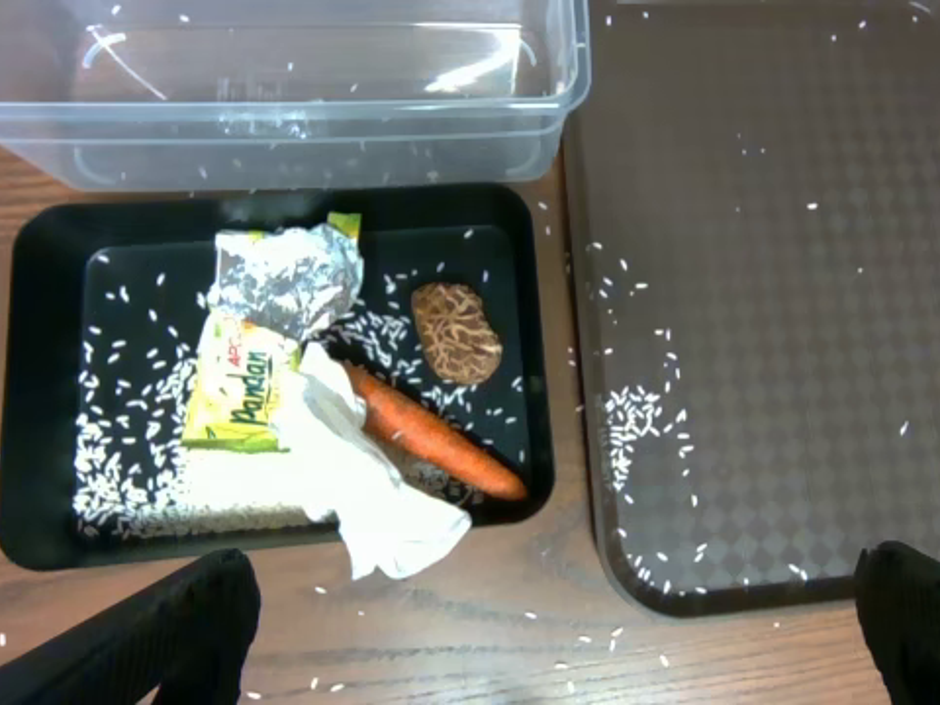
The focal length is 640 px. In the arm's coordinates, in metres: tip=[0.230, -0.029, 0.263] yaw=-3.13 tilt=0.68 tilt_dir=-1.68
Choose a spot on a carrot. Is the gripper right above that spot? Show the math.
Carrot: at (404, 423)
Spot straight below the gripper: (510, 516)
Offset right in the image ≈ -0.057 m
Offset up in the image ≈ 0.048 m
Image right, in the arm's axes = (cos(yaw), sin(yaw)) = (cos(-3.13), sin(-3.13)) = (-1.000, -0.012)
Image up, in the arm's axes = (-sin(yaw), cos(yaw)) = (0.012, -1.000)
Move = offset right × image right + offset up × image up = -0.057 × (-1.000, -0.012) + 0.048 × (0.012, -1.000) = (0.058, -0.047) m
Goal = tip + move = (0.230, -0.029) + (0.058, -0.047) = (0.288, -0.076) m
Distance to move = √(0.058² + (-0.047)²) = 0.075 m
Lined up (within 0.02 m)? 0.075 ≥ 0.02, so no
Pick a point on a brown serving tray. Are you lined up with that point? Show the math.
Brown serving tray: at (803, 228)
Spot straight below the gripper: (510, 516)
Offset right in the image ≈ 0.184 m
Offset up in the image ≈ 0.179 m
Image right, in the arm's axes = (cos(yaw), sin(yaw)) = (cos(-3.13), sin(-3.13)) = (-1.000, -0.012)
Image up, in the arm's axes = (-sin(yaw), cos(yaw)) = (0.012, -1.000)
Move = offset right × image right + offset up × image up = 0.184 × (-1.000, -0.012) + 0.179 × (0.012, -1.000) = (-0.182, -0.181) m
Goal = tip + move = (0.230, -0.029) + (-0.182, -0.181) = (0.048, -0.210) m
Distance to move = √((-0.182)² + (-0.181)²) = 0.257 m
Lined up (within 0.02 m)? 0.257 ≥ 0.02, so no
